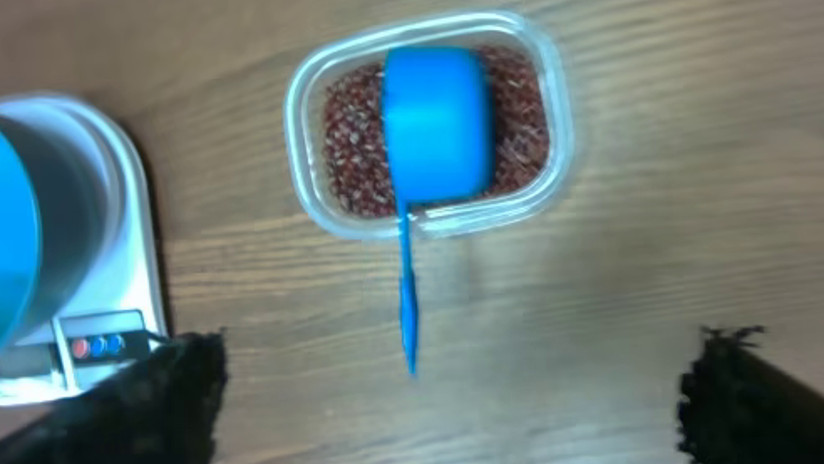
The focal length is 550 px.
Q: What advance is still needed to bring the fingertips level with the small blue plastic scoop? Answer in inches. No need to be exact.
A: 7 inches
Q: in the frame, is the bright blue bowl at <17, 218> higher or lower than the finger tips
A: higher
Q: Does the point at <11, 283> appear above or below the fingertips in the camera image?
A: above
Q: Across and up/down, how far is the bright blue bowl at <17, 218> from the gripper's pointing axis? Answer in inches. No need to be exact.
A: left by 12 inches, down by 5 inches
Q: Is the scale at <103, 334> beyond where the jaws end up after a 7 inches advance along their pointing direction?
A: yes
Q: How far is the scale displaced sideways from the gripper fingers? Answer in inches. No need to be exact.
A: left by 10 inches
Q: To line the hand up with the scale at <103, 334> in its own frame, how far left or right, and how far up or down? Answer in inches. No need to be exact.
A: left by 10 inches, down by 8 inches
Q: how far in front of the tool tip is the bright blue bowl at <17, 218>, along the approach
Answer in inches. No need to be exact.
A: 10 inches
